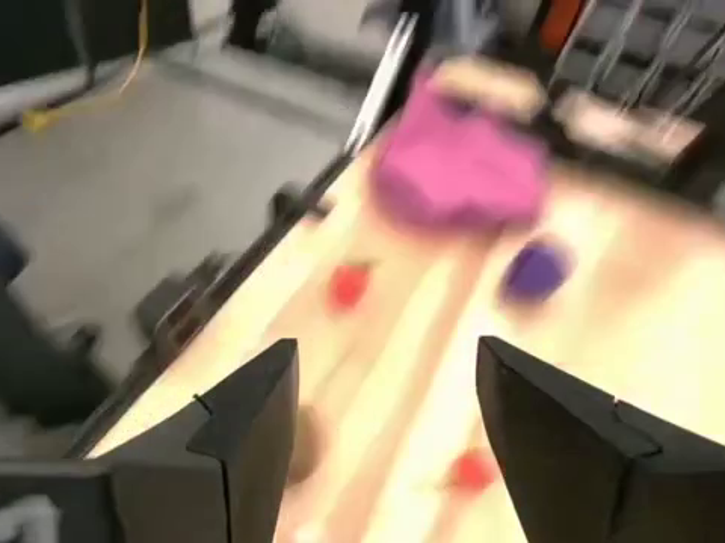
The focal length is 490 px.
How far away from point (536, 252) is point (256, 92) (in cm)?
201.6

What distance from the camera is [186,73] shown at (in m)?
2.241

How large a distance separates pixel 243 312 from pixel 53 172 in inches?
64.92

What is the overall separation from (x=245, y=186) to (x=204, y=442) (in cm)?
174.3

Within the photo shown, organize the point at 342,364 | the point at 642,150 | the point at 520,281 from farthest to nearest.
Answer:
the point at 642,150 → the point at 520,281 → the point at 342,364

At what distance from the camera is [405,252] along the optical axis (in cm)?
48.0

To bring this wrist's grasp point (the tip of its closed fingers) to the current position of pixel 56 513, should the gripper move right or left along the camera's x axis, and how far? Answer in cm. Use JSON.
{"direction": "left", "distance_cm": 2.7}

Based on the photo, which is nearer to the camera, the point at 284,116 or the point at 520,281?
the point at 520,281

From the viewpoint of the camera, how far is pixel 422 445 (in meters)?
0.352

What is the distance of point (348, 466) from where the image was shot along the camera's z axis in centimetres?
33.5

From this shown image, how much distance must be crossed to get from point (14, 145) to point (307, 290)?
187.7 centimetres

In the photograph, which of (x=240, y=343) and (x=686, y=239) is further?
(x=686, y=239)

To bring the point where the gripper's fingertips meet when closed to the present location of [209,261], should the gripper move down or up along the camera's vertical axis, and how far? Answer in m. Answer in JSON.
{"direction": "up", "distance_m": 0.027}

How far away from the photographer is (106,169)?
5.598ft

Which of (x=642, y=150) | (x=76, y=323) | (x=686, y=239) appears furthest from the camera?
(x=76, y=323)

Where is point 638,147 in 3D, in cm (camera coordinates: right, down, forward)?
(34.7, -15.7, 63.1)

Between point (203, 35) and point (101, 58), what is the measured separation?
0.566m

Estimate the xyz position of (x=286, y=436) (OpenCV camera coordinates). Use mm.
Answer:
(-14, 31, 90)

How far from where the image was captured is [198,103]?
206.8 cm

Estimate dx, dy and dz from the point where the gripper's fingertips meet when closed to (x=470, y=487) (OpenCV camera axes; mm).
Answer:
(68, 129, 226)

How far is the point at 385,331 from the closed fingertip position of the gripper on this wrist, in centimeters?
30.7

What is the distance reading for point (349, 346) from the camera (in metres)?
0.401

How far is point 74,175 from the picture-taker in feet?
5.472

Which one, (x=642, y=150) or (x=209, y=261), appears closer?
(x=209, y=261)

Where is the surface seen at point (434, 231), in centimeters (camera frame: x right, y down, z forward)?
(7.2, -4.1, 50.4)

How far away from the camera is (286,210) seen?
0.501m

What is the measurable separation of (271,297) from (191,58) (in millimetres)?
2329
